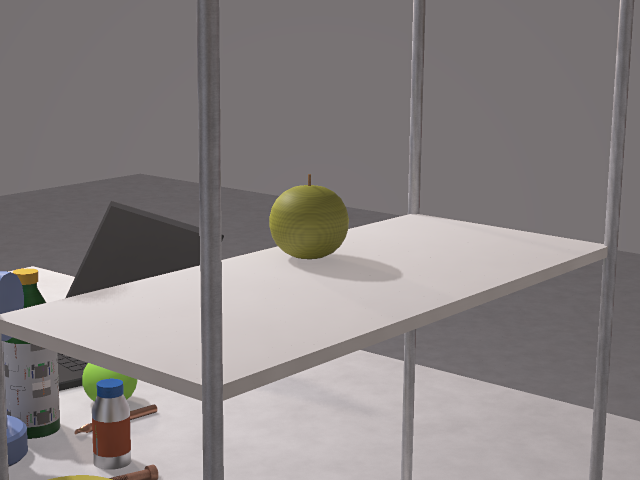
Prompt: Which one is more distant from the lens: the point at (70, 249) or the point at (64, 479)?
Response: The point at (70, 249).

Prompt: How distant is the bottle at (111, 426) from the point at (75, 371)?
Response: 1.1 feet.

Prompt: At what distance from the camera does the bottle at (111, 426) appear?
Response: 4.3 feet.

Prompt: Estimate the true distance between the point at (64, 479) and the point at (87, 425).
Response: 0.8 feet.

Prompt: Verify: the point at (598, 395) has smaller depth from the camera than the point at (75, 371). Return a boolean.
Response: True

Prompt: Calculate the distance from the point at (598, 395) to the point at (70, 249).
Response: 15.2 feet.

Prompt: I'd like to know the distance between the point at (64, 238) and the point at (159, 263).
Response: 13.3 feet.

